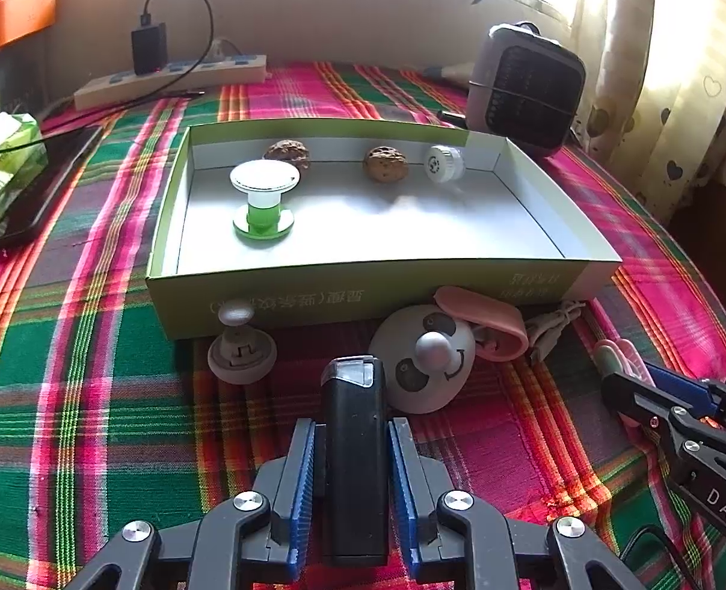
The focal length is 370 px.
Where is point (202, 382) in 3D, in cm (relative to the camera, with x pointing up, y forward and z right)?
(-3.3, 13.0, -6.2)

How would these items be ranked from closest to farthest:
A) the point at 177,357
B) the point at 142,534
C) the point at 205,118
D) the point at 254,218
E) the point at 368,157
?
the point at 142,534 → the point at 177,357 → the point at 254,218 → the point at 368,157 → the point at 205,118

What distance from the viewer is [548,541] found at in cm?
5.9

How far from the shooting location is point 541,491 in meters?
0.120

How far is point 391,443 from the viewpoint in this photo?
101 mm

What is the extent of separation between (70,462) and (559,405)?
0.209 m

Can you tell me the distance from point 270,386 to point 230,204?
11.9 centimetres

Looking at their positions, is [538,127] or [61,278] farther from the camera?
[538,127]

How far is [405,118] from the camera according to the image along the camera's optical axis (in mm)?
350

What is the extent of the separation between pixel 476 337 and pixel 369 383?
2.53 inches

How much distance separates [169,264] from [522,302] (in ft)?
0.566

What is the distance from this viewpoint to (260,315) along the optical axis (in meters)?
0.142

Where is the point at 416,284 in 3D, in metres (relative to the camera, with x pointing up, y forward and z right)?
(0.005, 0.150, 0.022)

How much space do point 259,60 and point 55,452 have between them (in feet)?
1.527

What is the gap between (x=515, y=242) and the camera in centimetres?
22.6

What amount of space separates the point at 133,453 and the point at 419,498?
10.1 cm

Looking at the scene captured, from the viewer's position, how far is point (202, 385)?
13.0 centimetres

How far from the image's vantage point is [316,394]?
0.136 metres

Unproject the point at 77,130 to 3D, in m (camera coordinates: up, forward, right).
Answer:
(0.166, 0.248, -0.265)

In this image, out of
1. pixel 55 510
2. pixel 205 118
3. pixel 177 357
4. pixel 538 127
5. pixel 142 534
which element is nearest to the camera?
pixel 142 534

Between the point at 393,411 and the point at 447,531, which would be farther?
the point at 393,411

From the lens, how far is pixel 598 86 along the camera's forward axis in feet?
1.327
